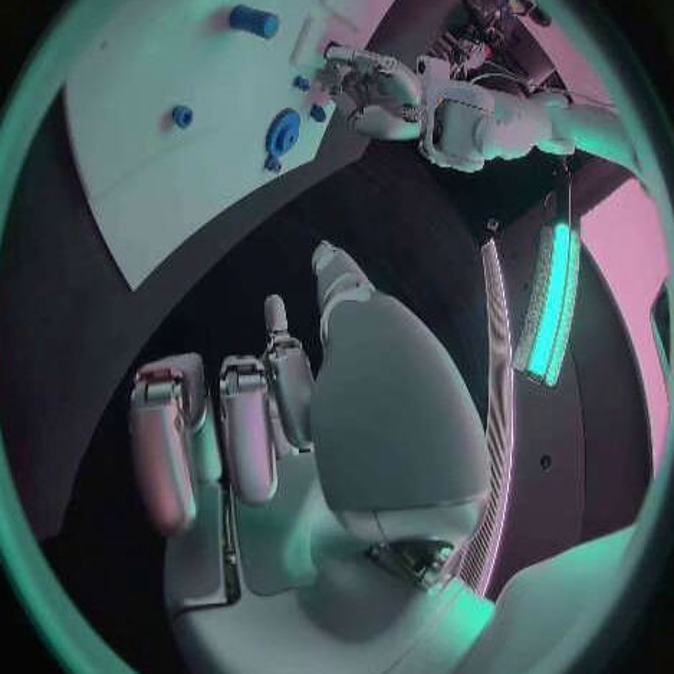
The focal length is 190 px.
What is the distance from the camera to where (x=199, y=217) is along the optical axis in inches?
7.46

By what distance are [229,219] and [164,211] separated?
14.5 cm

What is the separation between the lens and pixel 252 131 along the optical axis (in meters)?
0.169

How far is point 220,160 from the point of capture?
0.524 ft

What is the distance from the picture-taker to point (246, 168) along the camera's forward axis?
8.29 inches

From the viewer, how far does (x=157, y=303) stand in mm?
205

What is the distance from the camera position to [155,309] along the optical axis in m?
0.207

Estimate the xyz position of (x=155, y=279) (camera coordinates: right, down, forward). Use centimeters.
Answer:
(-23.3, -6.0, 18.0)

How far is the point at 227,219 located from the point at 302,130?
173 millimetres

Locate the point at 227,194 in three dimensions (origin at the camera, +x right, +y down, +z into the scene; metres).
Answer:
(-0.149, -0.158, 0.214)

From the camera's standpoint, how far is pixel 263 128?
7.12 inches

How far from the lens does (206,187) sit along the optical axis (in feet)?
0.552

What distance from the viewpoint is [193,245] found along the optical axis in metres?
0.220

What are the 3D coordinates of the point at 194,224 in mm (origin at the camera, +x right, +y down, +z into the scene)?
(-179, -115, 190)
